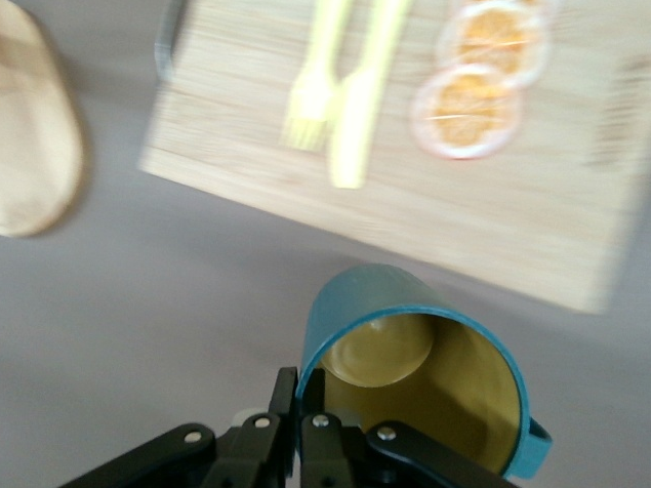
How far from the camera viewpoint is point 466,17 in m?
0.256

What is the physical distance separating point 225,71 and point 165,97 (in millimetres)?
54

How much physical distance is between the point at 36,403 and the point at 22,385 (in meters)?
0.021

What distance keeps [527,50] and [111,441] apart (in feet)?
1.390

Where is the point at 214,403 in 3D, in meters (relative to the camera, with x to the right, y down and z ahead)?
(-0.085, 0.122, 0.303)

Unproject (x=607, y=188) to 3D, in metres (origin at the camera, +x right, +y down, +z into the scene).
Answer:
(0.173, -0.034, 0.240)

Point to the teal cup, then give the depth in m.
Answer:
(412, 367), 0.221 m

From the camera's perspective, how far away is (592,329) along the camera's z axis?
246mm

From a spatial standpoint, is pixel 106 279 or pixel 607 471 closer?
pixel 607 471

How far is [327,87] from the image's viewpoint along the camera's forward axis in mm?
277

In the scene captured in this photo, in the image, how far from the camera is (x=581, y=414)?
0.247m

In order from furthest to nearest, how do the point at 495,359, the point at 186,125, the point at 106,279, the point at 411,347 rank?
1. the point at 106,279
2. the point at 186,125
3. the point at 411,347
4. the point at 495,359

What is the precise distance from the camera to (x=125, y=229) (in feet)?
1.063

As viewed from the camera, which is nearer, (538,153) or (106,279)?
(538,153)

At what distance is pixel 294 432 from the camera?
133 millimetres

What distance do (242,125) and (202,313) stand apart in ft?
0.476

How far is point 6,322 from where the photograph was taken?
1.145ft

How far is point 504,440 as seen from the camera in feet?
0.472
